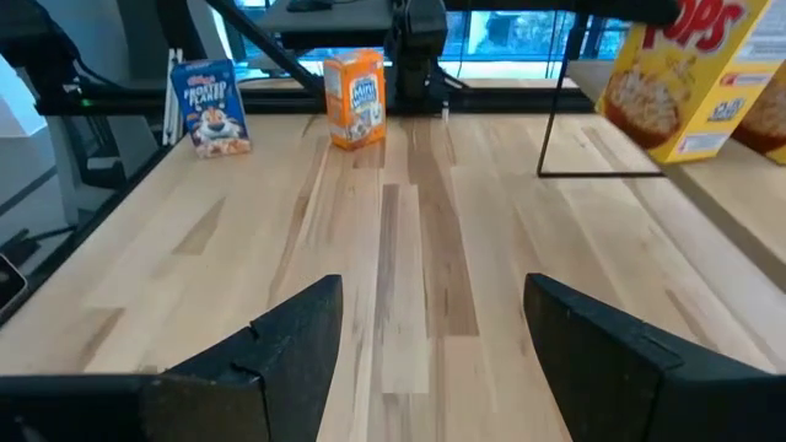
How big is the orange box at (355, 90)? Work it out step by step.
True size: about 12.9 cm
Edge pixels: (352, 52), (360, 146)
Size in pixels = sqrt((360 - 352)^2 + (146 - 52)^2) = 94 px
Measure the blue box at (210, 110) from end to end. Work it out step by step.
True size: about 12.5 cm
Edge pixels: (199, 62), (221, 155)
Size in pixels = sqrt((221 - 199)^2 + (155 - 62)^2) = 96 px
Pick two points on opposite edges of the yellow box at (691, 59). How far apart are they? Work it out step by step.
True size: about 8.0 cm
Edge pixels: (639, 24), (753, 102)
Size in pixels = sqrt((753 - 639)^2 + (102 - 24)^2) = 138 px
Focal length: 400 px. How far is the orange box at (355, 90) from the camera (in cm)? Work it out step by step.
Depth = focal length * true size / size in pixels = 400 * 12.9 / 94 = 54.9 cm
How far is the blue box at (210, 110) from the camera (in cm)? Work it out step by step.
Depth = focal length * true size / size in pixels = 400 * 12.5 / 96 = 52.1 cm
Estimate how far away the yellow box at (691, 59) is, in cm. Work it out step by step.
Depth = focal length * true size / size in pixels = 400 * 8.0 / 138 = 23.2 cm
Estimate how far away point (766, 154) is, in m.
0.262
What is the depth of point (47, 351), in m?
0.317
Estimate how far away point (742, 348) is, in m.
0.319
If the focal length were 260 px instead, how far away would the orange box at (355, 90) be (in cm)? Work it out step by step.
Depth = focal length * true size / size in pixels = 260 * 12.9 / 94 = 35.7 cm
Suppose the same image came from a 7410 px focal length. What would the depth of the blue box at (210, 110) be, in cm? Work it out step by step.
Depth = focal length * true size / size in pixels = 7410 * 12.5 / 96 = 964.8 cm
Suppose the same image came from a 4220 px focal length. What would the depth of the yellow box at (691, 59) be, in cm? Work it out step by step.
Depth = focal length * true size / size in pixels = 4220 * 8.0 / 138 = 244.6 cm
